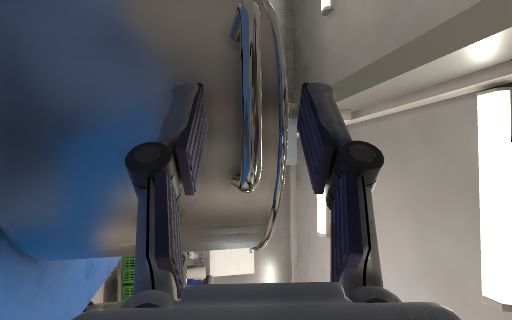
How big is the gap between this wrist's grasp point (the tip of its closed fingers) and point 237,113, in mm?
57

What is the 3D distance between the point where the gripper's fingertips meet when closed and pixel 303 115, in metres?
0.02

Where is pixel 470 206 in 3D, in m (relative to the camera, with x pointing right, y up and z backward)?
(1.233, -0.267, -1.827)

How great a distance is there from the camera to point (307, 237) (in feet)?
14.15

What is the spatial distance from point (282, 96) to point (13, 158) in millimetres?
152

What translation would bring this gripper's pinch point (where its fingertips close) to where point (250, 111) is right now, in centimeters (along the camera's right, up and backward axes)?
(-0.1, 0.7, -1.4)

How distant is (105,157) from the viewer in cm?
17.9

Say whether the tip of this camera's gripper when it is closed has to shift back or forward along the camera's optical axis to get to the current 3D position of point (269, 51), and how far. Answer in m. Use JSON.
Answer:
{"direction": "forward", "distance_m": 0.067}

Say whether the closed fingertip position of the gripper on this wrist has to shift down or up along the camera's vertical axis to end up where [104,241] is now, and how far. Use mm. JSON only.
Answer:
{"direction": "down", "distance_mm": 69}

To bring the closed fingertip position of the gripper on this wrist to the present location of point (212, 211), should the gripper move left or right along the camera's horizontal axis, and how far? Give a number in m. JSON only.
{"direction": "left", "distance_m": 0.027}

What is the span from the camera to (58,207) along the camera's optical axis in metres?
0.18

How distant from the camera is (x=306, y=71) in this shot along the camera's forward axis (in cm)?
431.3

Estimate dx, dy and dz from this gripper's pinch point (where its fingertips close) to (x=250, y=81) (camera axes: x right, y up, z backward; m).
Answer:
(-0.001, 0.022, -0.014)

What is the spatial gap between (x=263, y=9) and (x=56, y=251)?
0.716 feet

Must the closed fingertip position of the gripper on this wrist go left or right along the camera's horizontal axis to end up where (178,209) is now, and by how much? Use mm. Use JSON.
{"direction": "left", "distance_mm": 27}

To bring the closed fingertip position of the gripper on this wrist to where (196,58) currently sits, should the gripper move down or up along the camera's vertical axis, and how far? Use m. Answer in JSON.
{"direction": "up", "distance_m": 0.045}

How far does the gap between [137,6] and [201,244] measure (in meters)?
0.17

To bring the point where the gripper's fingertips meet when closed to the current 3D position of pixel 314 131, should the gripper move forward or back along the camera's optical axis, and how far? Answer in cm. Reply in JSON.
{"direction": "back", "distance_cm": 1.9}

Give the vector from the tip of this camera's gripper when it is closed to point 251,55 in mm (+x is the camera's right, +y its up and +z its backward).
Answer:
(-1, 34, -14)

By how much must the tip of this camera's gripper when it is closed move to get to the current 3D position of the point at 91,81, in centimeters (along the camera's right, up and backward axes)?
(-8.9, 2.8, -3.9)
